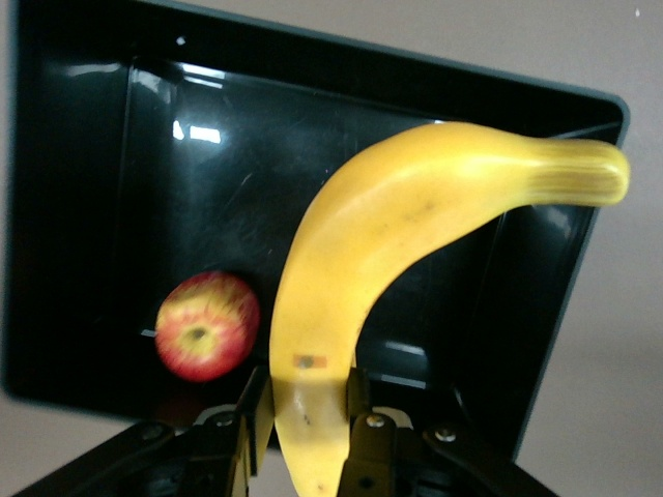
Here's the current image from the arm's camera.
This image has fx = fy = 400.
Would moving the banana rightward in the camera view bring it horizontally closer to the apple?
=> No
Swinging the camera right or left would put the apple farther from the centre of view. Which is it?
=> Right
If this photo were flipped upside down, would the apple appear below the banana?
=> No
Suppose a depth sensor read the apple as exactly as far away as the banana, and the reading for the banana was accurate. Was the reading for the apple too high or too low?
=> Too low
